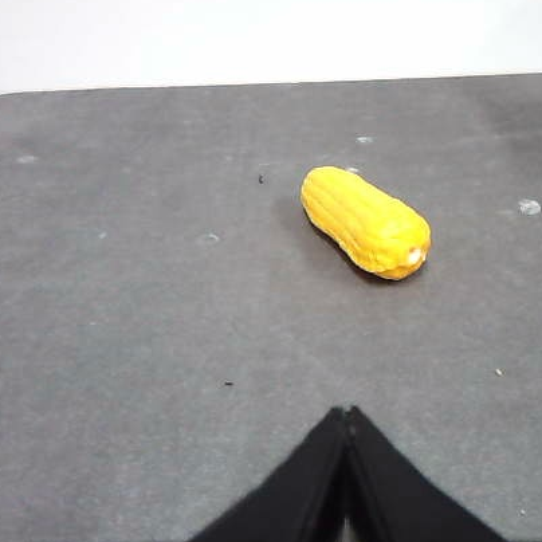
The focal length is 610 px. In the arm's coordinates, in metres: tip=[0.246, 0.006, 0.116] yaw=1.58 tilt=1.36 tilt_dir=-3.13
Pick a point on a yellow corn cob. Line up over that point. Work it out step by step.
Yellow corn cob: pixel (364, 222)
Going straight down, the gripper lands: below the image
Error right in the image: about 0.010 m
Error up in the image: about 0.243 m
Image right, in the arm's axes = (cos(yaw), sin(yaw)) = (cos(1.58), sin(1.58)) = (-0.009, 1.000)
Image up, in the arm's axes = (-sin(yaw), cos(yaw)) = (-1.000, -0.009)
Move = error right * image right + error up * image up = 0.010 * (-0.009, 1.000) + 0.243 * (-1.000, -0.009) = (-0.243, 0.008) m
Target = tip + move = (0.246, 0.006) + (-0.243, 0.008) = (0.003, 0.014) m
Length of the move = sqrt((-0.243)^2 + 0.008^2) = 0.243 m
Already lined up (within 0.02 m)? 0.243 >= 0.02, so no
